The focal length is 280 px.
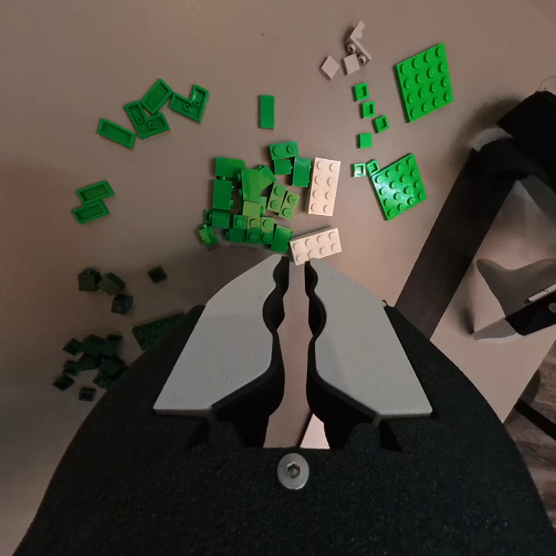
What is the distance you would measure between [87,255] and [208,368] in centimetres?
13.2

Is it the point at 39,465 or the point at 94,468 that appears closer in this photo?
the point at 94,468

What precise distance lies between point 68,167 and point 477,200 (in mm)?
258

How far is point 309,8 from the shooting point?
0.145 metres

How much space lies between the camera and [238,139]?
158mm

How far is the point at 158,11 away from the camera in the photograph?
0.449 ft

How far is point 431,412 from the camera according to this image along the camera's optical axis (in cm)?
6.1

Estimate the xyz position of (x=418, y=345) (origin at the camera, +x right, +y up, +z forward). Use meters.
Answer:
(0.041, -0.020, 0.078)

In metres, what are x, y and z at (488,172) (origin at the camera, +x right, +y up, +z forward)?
(0.132, 0.066, 0.164)

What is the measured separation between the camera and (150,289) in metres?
0.175

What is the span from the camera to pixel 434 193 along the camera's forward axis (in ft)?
0.613

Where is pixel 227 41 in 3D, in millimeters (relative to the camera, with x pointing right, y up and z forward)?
(-25, 121, 144)

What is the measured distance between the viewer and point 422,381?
0.067 m

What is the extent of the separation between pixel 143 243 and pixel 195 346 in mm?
110

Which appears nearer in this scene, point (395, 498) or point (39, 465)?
point (395, 498)

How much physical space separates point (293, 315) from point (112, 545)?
0.159 metres

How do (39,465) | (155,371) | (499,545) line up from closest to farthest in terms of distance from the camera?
(499,545)
(155,371)
(39,465)

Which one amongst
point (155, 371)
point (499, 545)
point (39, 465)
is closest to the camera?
point (499, 545)

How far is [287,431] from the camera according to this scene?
0.227 meters

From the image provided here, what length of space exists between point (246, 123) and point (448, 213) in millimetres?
152

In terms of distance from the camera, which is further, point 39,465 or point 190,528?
point 39,465

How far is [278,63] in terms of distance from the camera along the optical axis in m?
0.150

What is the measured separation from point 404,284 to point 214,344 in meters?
0.170
